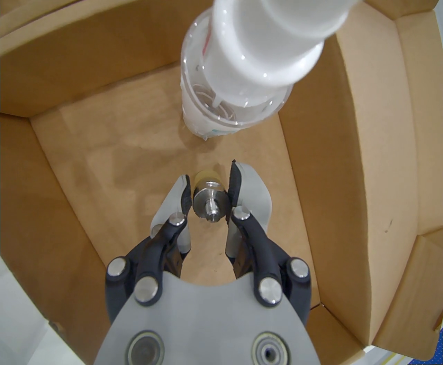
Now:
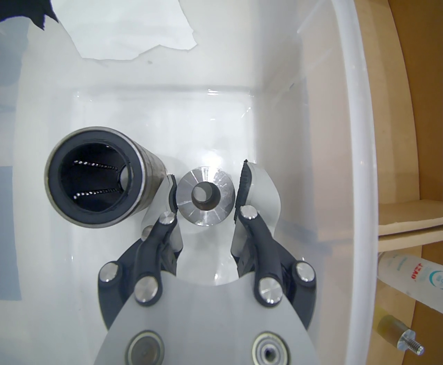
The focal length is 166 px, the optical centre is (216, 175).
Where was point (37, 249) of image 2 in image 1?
out of view
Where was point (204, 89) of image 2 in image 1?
out of view
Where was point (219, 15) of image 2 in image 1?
out of view
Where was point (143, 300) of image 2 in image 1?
on the gripper
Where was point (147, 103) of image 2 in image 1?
out of view
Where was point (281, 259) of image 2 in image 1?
on the gripper
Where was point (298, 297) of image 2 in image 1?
on the gripper
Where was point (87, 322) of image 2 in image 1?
out of view
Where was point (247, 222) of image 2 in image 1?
on the gripper
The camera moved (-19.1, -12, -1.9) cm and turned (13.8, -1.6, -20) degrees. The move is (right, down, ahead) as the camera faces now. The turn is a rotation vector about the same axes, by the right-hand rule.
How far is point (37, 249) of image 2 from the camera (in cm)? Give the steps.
Match in image 1: out of view, so can't triangulate
Depth by eye ≈ 13.4 cm
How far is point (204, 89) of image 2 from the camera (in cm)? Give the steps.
Match in image 1: out of view, so can't triangulate
Depth by eye ≈ 15.8 cm
